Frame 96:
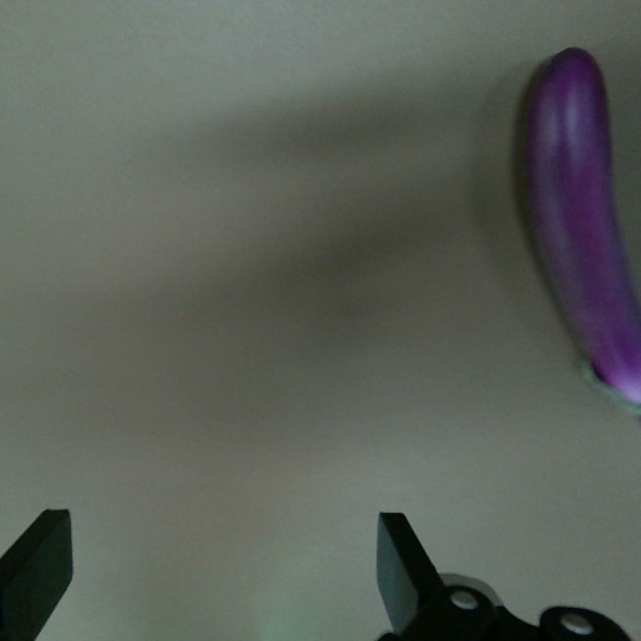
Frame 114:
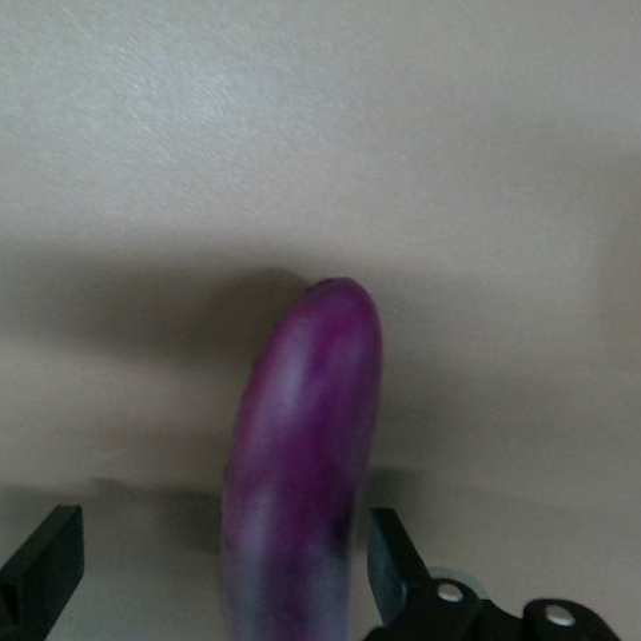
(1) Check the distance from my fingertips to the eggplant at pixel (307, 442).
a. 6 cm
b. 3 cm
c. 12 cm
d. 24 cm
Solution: a. 6 cm
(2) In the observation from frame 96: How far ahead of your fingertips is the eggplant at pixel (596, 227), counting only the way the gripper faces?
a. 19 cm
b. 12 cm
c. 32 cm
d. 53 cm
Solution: b. 12 cm
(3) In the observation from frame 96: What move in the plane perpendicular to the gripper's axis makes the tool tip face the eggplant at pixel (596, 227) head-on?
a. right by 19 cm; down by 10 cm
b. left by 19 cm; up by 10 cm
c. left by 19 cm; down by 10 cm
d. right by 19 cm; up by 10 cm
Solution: d. right by 19 cm; up by 10 cm
